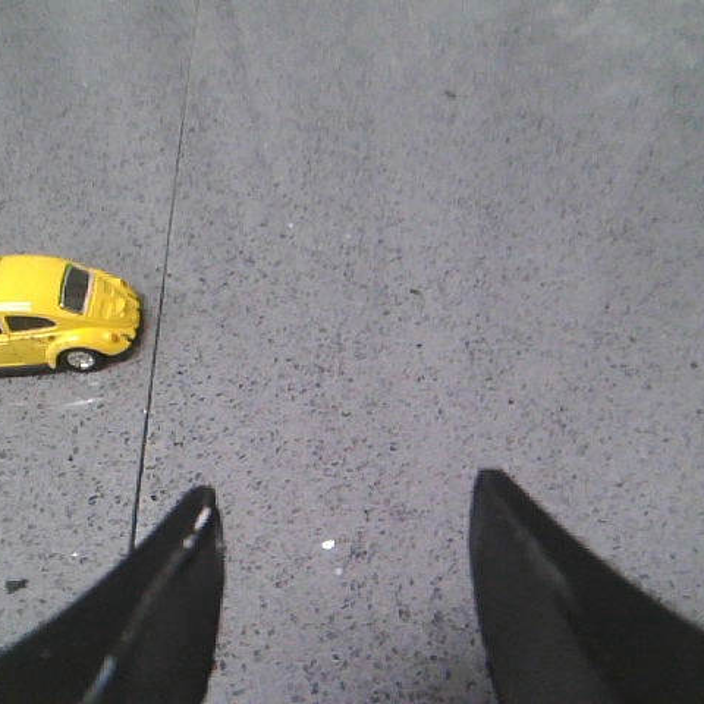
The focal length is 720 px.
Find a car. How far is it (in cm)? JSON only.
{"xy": [18, 311], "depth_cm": 30.2}
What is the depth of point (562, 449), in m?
0.292
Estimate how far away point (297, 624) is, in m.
0.252
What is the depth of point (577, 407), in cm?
30.5
